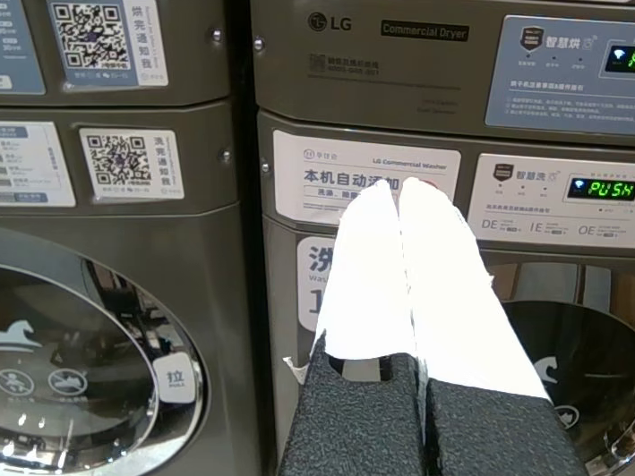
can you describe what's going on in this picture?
a gripper with white tips and dark textured lower parts is held up in front of some dark grey laundry machines. the machines are stacked and covered in labels with chinese text, and a few have qr codes. there's a lit green display over on the right.
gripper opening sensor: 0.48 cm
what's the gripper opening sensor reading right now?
0.48 cm
Using depth, how far is point (624, 283) from the washer door at (606, 364), in centimeters? Just the number.
15.6
Estimate the camera's range to the washer door at (606, 364). Use centimeters. Just the number.
76.6
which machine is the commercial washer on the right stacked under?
the commercial dryer
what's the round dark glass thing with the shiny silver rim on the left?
it's the front door of a laundry machine.
